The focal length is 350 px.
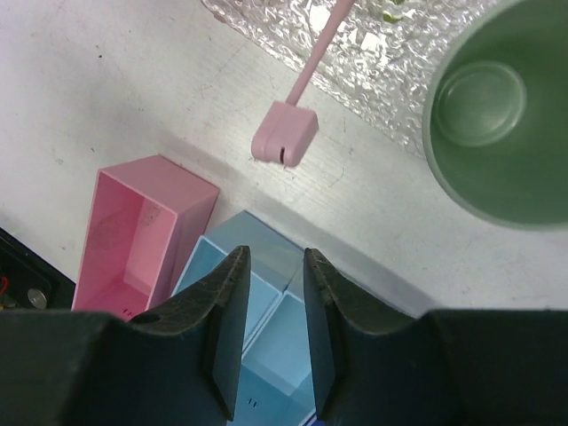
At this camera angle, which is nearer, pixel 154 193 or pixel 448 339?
pixel 448 339

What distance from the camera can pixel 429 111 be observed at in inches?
5.26

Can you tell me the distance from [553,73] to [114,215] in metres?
0.332

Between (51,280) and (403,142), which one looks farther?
(51,280)

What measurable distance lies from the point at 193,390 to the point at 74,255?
1.372ft

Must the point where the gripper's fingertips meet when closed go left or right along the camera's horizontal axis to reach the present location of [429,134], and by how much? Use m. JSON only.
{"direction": "right", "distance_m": 0.061}

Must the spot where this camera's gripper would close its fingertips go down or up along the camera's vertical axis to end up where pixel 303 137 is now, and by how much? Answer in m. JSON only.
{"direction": "up", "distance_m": 0.052}

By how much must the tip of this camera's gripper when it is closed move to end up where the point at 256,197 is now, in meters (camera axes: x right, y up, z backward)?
(-0.021, 0.032, -0.166)

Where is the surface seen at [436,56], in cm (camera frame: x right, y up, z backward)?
(10.7, 10.8, -23.9)

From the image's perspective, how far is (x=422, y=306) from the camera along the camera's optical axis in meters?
0.302

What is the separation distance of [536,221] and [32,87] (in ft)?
1.416

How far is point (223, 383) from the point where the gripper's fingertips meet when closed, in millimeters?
74

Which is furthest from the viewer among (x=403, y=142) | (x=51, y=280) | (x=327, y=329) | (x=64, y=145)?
(x=51, y=280)

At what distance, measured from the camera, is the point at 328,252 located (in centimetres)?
31.2

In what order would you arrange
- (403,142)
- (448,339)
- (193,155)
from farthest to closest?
(193,155) > (403,142) > (448,339)

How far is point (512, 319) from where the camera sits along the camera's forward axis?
3.3 cm

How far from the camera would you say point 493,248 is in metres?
0.270

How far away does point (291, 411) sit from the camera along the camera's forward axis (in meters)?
0.334

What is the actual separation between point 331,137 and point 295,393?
0.851 ft

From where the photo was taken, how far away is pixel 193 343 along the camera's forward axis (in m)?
0.053

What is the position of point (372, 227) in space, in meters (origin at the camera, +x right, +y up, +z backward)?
(0.075, -0.013, -0.293)

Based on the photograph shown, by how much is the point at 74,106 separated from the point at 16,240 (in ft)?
0.693

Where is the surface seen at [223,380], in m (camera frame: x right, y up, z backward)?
(-0.013, -0.038, -0.079)

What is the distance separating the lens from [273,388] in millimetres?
370

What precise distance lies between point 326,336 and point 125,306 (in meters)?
0.347

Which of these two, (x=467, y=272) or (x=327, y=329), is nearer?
(x=327, y=329)

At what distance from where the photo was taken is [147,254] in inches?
14.53
